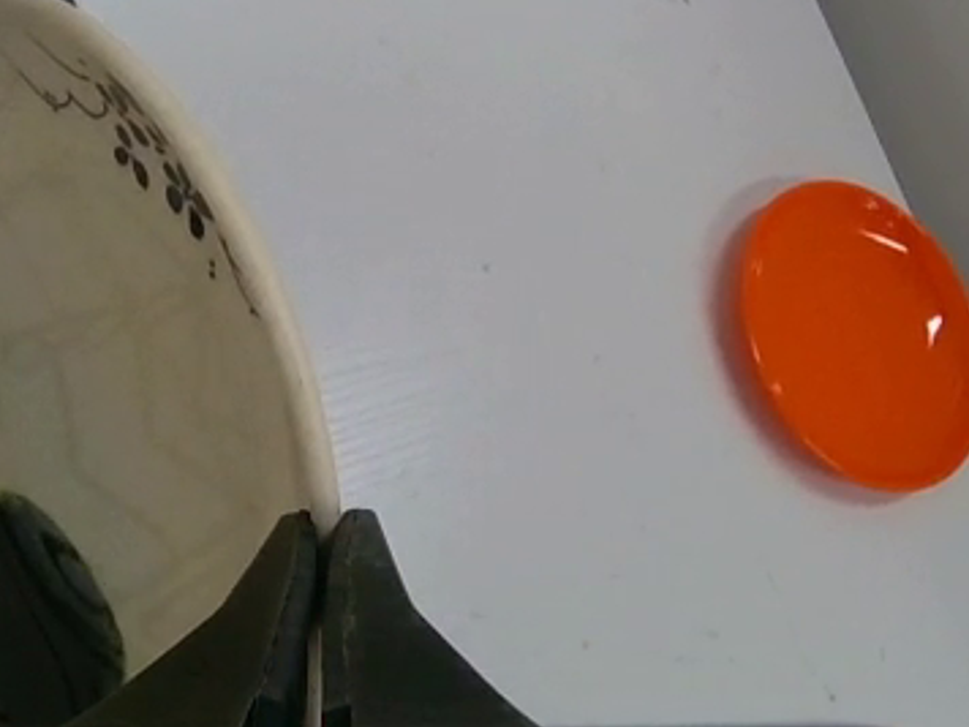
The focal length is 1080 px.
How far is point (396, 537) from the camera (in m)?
0.388
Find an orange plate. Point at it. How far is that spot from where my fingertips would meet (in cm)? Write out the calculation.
Where the fingertips would meet: at (332, 536), depth ≈ 14.9 cm
Orange plate: at (858, 314), depth ≈ 50.9 cm
Ahead = object depth - fingertip depth = 50.9 - 14.9 = 36.0 cm
Right of the fingertips ≈ 23.7 cm
Down from the fingertips ≈ -5.9 cm
Straight-line distance = √(ahead² + right² + down²) = √(36.0² + 23.7² + (-5.9)²) = 43.5 cm
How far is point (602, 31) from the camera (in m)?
0.497
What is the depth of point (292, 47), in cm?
42.6
